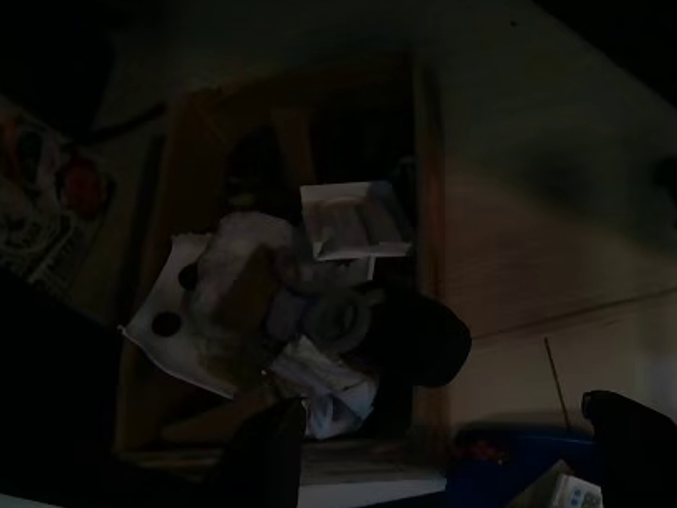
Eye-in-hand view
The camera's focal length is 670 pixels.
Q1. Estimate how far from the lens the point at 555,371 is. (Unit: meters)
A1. 0.722 meters.

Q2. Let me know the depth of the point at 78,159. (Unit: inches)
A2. Looks like 40.1 inches.

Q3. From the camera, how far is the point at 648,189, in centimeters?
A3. It's about 79.2 centimeters away.

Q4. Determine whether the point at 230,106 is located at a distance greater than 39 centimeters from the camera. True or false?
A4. True.

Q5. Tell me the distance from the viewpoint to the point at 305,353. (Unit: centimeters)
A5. 60.1 centimeters or so.

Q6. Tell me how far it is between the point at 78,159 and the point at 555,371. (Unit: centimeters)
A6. It comes to 73.0 centimeters.

